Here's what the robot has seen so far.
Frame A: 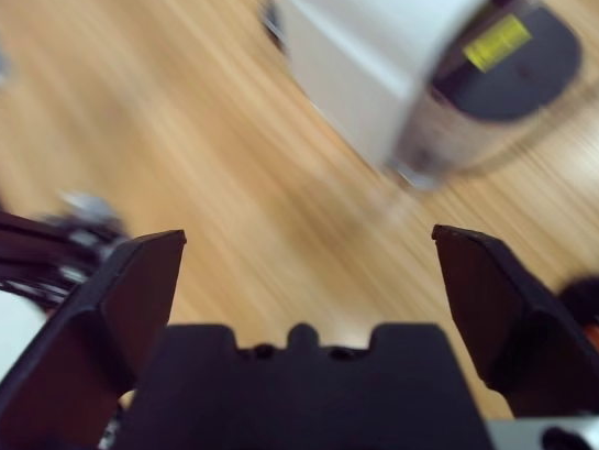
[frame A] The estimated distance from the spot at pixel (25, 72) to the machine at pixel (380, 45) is 490 mm.
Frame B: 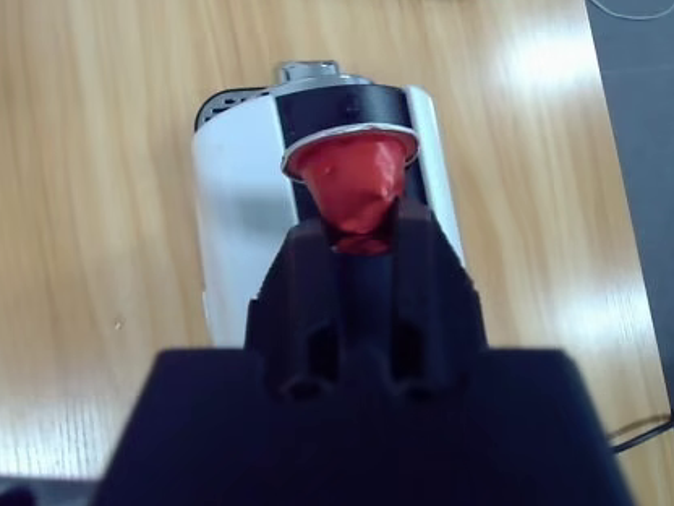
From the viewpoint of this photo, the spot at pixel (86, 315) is 336 mm away.
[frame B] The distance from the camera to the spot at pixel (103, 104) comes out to 346 mm.
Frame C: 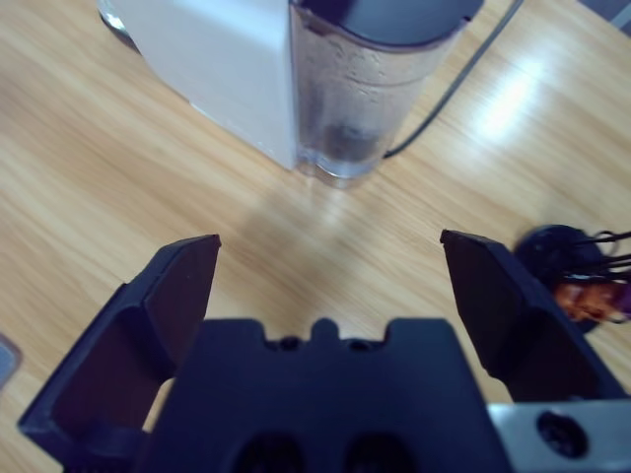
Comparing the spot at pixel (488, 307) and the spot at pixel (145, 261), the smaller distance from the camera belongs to the spot at pixel (488, 307).
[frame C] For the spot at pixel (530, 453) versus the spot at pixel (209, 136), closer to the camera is the spot at pixel (530, 453).
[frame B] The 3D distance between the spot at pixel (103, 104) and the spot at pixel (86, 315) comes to 148 mm.
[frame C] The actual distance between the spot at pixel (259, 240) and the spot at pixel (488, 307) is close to 220 mm.
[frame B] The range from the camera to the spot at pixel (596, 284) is 459 mm.
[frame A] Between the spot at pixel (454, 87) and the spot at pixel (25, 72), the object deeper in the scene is the spot at pixel (25, 72).
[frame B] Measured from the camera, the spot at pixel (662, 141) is 1495 mm away.
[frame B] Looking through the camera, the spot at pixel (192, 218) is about 359 mm away.
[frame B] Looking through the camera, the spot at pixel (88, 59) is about 345 mm away.
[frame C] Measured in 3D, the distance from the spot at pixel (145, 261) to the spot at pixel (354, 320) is 198 mm.
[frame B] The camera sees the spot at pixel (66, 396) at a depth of 330 mm.
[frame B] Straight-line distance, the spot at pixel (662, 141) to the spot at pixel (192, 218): 1656 mm.
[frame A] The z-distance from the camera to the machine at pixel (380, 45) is 236 mm.
